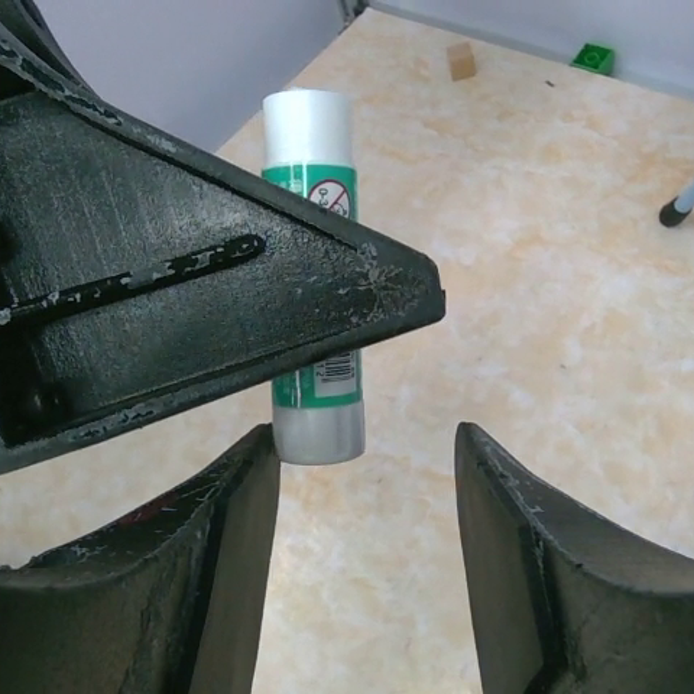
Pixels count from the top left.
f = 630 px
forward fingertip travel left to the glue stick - 1.0 in
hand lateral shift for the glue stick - Left by 0.4 in
